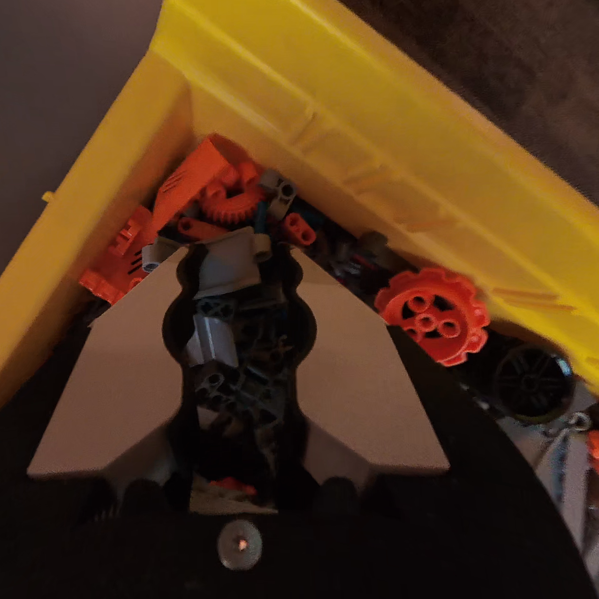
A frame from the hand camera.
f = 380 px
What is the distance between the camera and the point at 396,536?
Close to 55 millimetres.
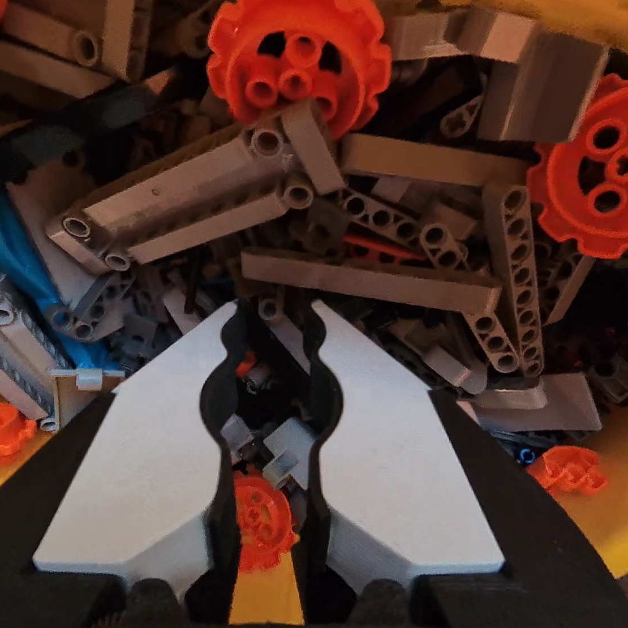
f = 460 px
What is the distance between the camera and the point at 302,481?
Close to 159 millimetres.
